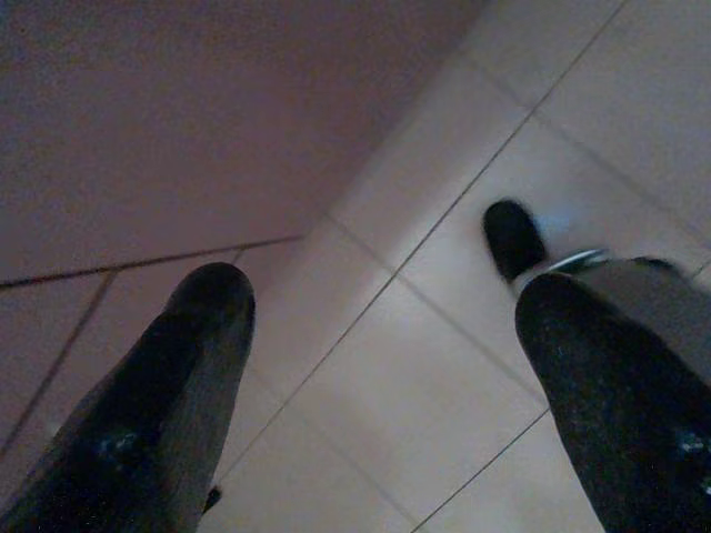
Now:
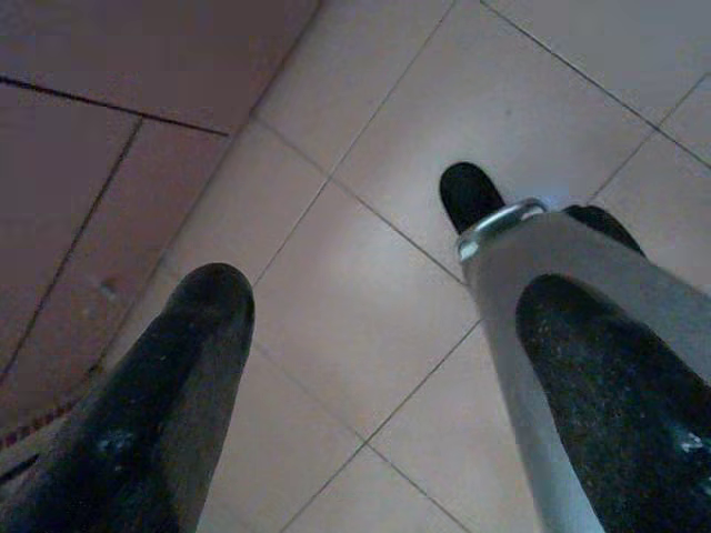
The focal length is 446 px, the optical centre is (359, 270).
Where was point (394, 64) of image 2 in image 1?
[467, 175]
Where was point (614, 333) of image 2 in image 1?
on the gripper
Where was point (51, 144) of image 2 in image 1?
[171, 294]
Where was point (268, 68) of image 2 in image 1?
[349, 180]
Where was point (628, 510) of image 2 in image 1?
on the gripper
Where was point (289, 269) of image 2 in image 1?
[345, 361]
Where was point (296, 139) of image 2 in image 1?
[361, 237]
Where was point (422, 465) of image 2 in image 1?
out of view
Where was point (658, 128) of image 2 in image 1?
out of view
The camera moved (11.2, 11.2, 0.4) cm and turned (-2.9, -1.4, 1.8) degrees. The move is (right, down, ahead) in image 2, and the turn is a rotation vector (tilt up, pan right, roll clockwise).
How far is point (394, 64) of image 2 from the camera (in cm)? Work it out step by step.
Match in image 1: (467, 175)
Lens distortion: small
With the camera's turn undone = (467, 175) rotated by (2.9, 1.4, -1.8) degrees = (477, 147)
Disparity in x = 477 - 394 = 83 px
Pixels from centre = 477 - 359 = 118 px
Depth = (focal length · move right - pixels from centre · move ahead) / disparity = (446 · 11.2 - 118 · 0.4) / 83 = (4995.2 - 47.2) / 83 = 4948 / 83 = 59.6 cm
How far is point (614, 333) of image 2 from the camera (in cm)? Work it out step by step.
Match in image 1: it moves with the camera, so can't triangulate
Depth by eye ≈ 7.1 cm
